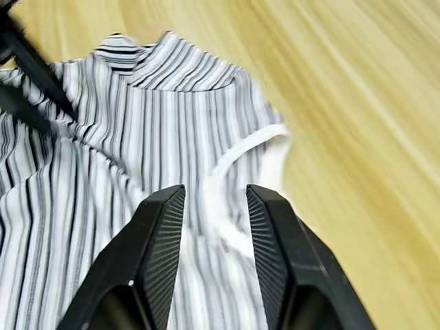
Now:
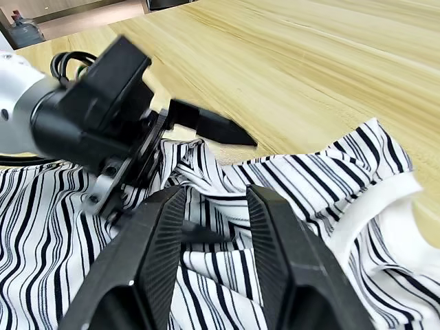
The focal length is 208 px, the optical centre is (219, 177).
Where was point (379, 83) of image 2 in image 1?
[321, 87]
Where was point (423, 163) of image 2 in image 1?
[304, 169]
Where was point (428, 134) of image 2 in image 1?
[326, 147]
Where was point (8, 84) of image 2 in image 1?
out of view
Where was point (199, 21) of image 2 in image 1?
out of view
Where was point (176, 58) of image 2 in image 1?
out of view
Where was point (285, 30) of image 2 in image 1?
out of view
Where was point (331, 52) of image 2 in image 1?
[304, 38]
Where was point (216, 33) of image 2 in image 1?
out of view
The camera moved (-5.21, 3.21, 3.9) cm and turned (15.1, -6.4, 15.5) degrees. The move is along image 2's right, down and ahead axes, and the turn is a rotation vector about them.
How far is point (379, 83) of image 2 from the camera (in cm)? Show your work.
Match in image 1: (321, 87)
Lens distortion: small
With the camera's turn undone = (321, 87) rotated by (-15.1, 6.4, -15.5) degrees = (320, 118)
Parallax in x = 320 − 379 = -59 px
Pixels from centre = 320 − 219 = 101 px
Depth = (focal length × move right − pixels from centre × move ahead) / parallax = (208 × (-5.21) − 101 × 3.9) / (-59) = (-1083.68 − 393.9) / (-59) = -1477.58 / (-59) = 25.0 cm
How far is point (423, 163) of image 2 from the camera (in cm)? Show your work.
Match in image 1: (304, 169)
Lens distortion: small
With the camera's turn undone = (304, 169) rotated by (-15.1, 6.4, -15.5) degrees = (335, 197)
Parallax in x = 335 − 423 = -88 px
Pixels from centre = 335 − 219 = 116 px
Depth = (focal length × move right − pixels from centre × move ahead) / parallax = (208 × (-5.21) − 116 × 3.9) / (-88) = (-1083.68 − 452.4) / (-88) = -1536.08 / (-88) = 17.5 cm
